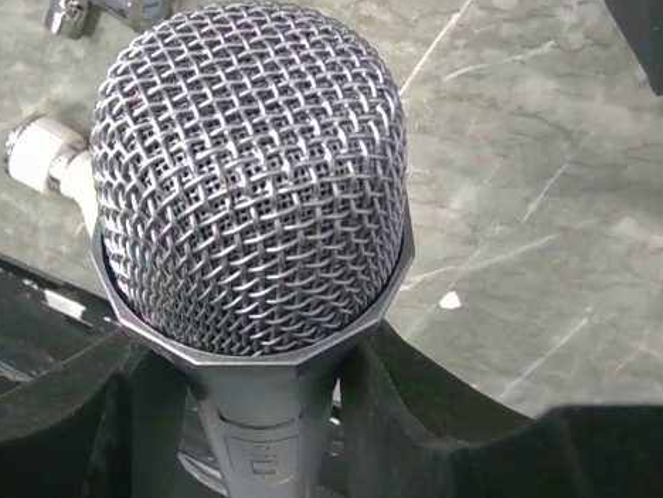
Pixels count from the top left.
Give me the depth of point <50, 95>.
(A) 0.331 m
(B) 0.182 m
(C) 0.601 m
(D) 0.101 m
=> (A) 0.331 m
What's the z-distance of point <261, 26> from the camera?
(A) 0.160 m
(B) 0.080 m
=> (B) 0.080 m
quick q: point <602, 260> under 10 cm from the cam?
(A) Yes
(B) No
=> (B) No
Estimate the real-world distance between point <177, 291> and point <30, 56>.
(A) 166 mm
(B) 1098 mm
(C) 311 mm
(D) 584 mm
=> (C) 311 mm
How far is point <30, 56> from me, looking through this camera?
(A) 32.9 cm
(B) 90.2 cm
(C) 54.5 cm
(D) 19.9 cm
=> (A) 32.9 cm
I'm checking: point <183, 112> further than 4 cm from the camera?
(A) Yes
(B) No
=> (A) Yes
